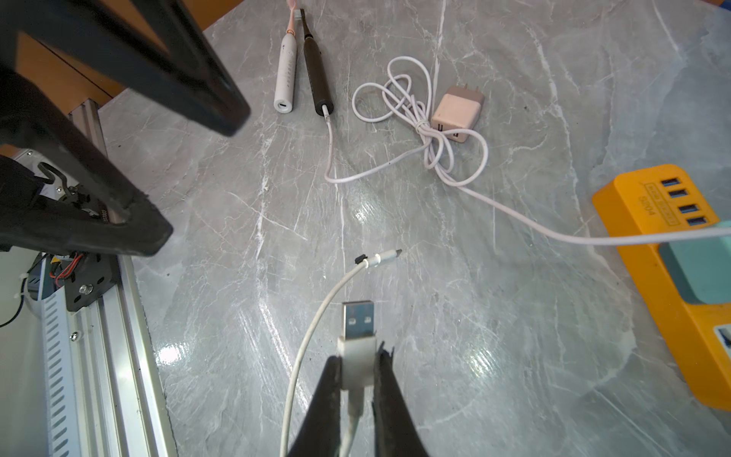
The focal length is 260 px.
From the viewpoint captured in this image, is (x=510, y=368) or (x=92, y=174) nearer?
(x=92, y=174)

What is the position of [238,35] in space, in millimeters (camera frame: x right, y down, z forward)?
(-216, -317, 465)

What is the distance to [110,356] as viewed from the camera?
0.29m

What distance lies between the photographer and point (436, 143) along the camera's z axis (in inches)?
11.60

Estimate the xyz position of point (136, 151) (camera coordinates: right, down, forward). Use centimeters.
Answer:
(-36.0, -10.8, 41.5)

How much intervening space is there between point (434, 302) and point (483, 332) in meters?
0.04

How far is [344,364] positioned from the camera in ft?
0.30

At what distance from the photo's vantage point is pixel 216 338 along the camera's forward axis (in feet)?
0.89

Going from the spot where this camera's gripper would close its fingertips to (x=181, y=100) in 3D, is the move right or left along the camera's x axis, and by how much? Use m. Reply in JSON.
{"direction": "left", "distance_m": 0.044}

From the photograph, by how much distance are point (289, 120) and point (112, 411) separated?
37.1 centimetres

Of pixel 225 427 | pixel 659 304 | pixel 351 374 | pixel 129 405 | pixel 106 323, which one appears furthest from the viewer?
pixel 106 323

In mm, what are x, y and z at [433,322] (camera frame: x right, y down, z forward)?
(69, 83, 231)

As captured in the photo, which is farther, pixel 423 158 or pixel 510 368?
pixel 423 158

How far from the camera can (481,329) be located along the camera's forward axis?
22.1cm

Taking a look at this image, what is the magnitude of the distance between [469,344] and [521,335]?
0.138ft

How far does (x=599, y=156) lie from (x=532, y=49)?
151 mm

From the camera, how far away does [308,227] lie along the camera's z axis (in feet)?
0.96

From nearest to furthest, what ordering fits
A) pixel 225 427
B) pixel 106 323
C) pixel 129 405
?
pixel 225 427, pixel 129 405, pixel 106 323

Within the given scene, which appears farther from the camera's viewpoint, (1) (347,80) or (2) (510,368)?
(1) (347,80)

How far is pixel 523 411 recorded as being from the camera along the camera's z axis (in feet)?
0.64

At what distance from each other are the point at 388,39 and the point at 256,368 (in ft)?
1.40

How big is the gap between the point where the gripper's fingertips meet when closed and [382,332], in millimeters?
151

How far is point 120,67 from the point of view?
0.06 meters

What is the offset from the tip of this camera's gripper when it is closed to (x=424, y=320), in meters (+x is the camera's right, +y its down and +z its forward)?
(0.060, 0.032, 0.138)

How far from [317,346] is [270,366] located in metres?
0.05

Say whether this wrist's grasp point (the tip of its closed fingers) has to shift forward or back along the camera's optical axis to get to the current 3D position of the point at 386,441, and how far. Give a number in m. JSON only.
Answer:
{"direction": "back", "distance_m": 0.035}

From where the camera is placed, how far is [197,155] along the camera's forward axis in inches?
14.87
